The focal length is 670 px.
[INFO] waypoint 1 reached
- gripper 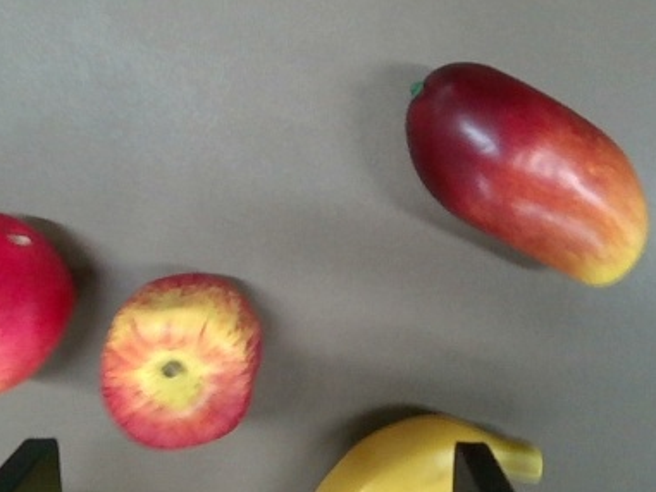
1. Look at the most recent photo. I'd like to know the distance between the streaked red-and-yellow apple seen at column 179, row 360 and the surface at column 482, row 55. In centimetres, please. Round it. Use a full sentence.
Going straight from the streaked red-and-yellow apple seen at column 179, row 360 to the surface at column 482, row 55 covers 20 centimeters.
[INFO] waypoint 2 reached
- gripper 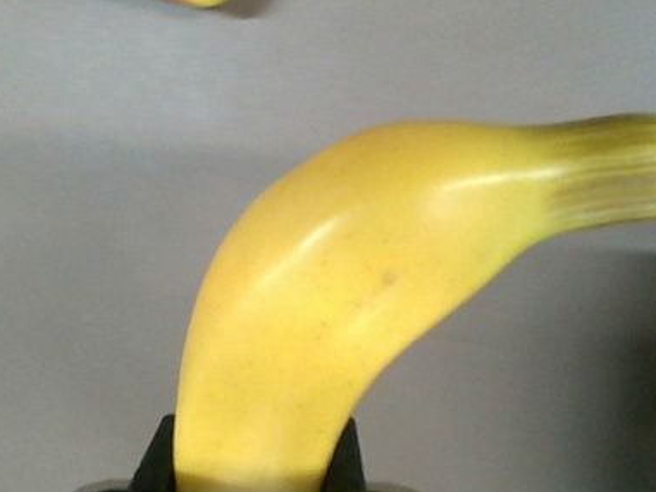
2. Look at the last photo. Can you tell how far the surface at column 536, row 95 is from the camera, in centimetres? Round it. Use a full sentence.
The estimated depth of the surface at column 536, row 95 from the camera is 29 centimeters.
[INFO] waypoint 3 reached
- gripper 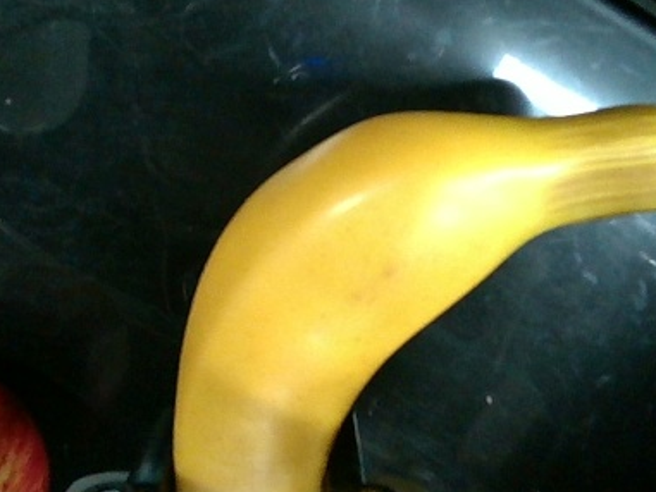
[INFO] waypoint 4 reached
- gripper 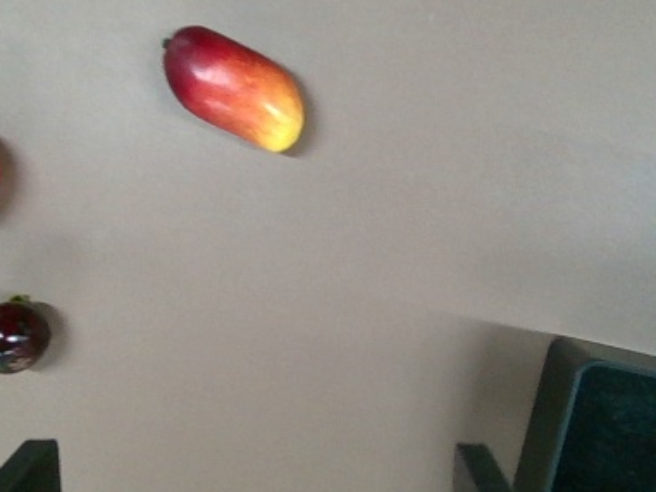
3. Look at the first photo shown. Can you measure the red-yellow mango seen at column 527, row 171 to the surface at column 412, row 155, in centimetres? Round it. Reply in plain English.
Straight-line distance, the red-yellow mango seen at column 527, row 171 to the surface at column 412, row 155: 5 centimeters.
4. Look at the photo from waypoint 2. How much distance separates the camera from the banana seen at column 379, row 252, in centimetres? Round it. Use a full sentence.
Looking through the camera, the banana seen at column 379, row 252 is about 11 centimeters away.
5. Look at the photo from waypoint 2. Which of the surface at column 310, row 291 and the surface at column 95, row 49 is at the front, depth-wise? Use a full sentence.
In the depth comparison of the surface at column 310, row 291 and the surface at column 95, row 49, the closer one is the surface at column 310, row 291.
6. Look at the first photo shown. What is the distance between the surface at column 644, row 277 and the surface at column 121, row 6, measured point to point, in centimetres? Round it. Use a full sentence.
The Euclidean distance from the surface at column 644, row 277 to the surface at column 121, row 6 measures 29 centimeters.
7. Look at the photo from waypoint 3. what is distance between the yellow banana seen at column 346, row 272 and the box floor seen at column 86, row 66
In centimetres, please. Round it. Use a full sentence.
A string stretched from the yellow banana seen at column 346, row 272 to the box floor seen at column 86, row 66 would measure 9 centimeters.
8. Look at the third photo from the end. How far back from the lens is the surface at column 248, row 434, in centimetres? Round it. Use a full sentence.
The camera sees the surface at column 248, row 434 at a depth of 12 centimeters.
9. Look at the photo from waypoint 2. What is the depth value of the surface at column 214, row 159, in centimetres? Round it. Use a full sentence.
The distance from the camera to the surface at column 214, row 159 is 32 centimeters.
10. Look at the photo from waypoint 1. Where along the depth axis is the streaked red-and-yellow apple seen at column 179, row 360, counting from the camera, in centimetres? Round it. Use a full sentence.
Seen from the camera, the streaked red-and-yellow apple seen at column 179, row 360 lies at a depth of 27 centimeters.
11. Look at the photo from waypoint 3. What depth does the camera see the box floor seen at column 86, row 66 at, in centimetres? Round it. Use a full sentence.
The box floor seen at column 86, row 66 lies at roughly 15 centimeters from the camera.
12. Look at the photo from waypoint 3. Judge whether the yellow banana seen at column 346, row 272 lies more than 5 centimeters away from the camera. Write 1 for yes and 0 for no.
1
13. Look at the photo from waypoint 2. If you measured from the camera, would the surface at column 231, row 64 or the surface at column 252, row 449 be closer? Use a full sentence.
The nearer to the camera, of the surface at column 231, row 64 and the surface at column 252, row 449, is the surface at column 252, row 449.
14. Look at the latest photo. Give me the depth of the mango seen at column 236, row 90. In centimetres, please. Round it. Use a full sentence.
The distance from the camera to the mango seen at column 236, row 90 is 48 centimeters.
